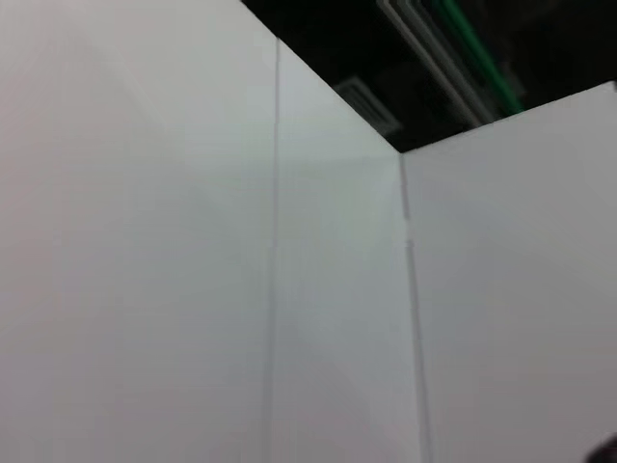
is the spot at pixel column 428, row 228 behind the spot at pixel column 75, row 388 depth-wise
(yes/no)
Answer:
yes
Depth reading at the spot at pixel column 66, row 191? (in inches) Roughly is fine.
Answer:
Depth: 18 in.
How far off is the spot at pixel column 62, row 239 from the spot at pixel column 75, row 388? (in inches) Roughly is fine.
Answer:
Best guess: 4 in.
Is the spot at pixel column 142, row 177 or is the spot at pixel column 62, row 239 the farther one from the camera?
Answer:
the spot at pixel column 142, row 177
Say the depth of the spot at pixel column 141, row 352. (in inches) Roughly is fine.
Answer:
Roughly 19 in.
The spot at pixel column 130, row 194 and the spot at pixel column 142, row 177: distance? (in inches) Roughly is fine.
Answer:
Straight line: 1 in.
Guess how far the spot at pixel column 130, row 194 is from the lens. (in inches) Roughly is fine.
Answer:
It's 20 in away.
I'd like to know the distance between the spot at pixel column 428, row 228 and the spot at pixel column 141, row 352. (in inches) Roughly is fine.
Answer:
Just about 26 in.
